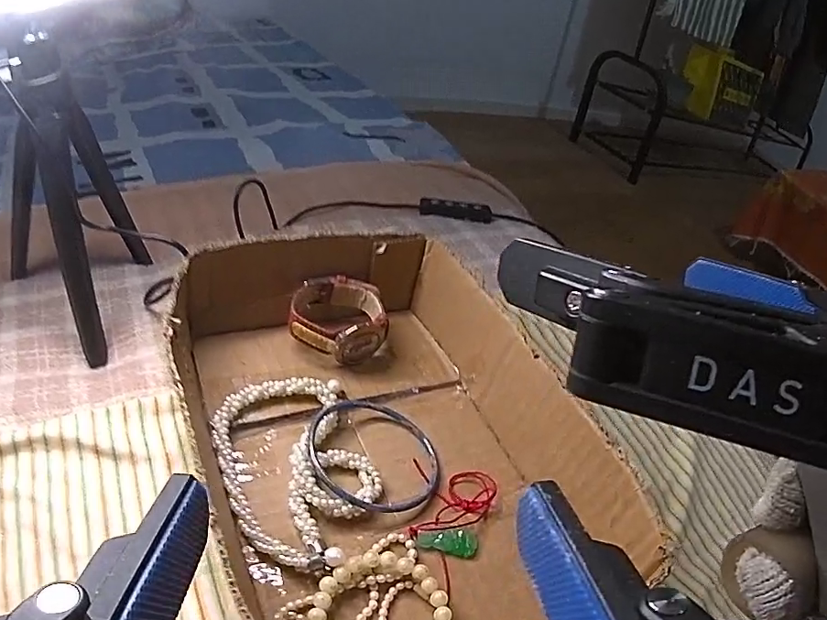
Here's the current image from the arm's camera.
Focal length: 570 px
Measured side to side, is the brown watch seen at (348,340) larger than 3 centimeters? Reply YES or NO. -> YES
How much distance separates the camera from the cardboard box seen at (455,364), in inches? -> 13.9 inches
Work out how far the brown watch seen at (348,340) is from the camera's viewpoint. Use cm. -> 32.9 centimeters
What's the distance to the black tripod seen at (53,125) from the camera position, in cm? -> 27.6 centimeters
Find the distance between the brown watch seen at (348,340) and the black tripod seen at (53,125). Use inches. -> 8.6 inches
